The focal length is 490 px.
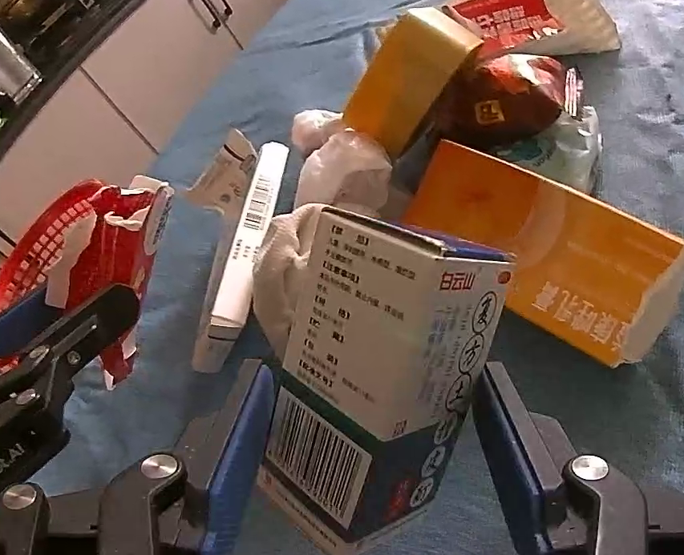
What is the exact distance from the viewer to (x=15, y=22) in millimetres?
886

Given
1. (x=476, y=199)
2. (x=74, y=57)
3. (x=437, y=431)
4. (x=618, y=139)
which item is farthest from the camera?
(x=74, y=57)

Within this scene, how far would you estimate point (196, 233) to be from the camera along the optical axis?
11.71 inches

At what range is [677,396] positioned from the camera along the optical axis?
13.0cm

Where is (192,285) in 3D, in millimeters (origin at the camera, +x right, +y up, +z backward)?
(-85, -5, -271)

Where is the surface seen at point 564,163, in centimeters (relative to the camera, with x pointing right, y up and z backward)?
(9.0, 4.5, -18.0)

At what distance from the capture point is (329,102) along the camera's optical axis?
0.315 metres

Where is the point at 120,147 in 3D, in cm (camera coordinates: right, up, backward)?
(-48.1, 27.1, -96.0)

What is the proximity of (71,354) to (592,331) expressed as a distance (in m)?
0.173

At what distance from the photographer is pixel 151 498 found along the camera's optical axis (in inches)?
2.80

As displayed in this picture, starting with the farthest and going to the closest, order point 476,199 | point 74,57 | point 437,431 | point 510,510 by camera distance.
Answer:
point 74,57 > point 476,199 > point 437,431 > point 510,510

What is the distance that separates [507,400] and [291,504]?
56mm

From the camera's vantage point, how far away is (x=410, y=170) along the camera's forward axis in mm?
206

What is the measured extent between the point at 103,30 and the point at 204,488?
42.47 inches

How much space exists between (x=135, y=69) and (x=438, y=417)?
1091 mm

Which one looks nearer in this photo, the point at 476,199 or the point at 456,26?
the point at 476,199

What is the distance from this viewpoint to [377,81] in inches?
7.56

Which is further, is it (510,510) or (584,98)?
(584,98)

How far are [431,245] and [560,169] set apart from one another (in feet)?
0.397

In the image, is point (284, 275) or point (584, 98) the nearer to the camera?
point (284, 275)

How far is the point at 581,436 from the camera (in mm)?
139

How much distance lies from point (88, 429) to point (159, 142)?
3.043ft

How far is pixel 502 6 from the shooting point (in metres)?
0.234
